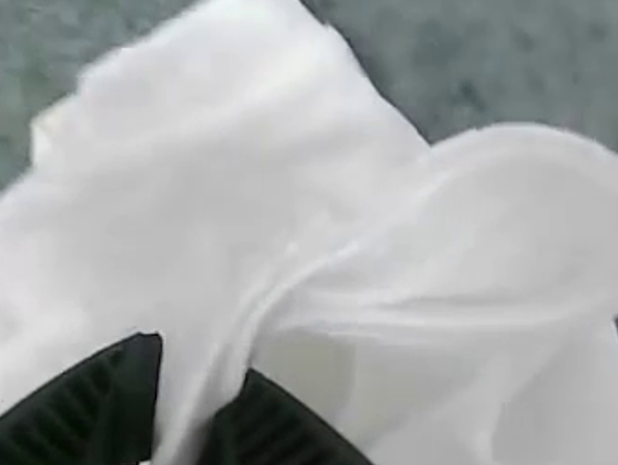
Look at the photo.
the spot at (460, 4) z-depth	201 millimetres
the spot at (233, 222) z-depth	174 millimetres
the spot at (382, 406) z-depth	150 millimetres
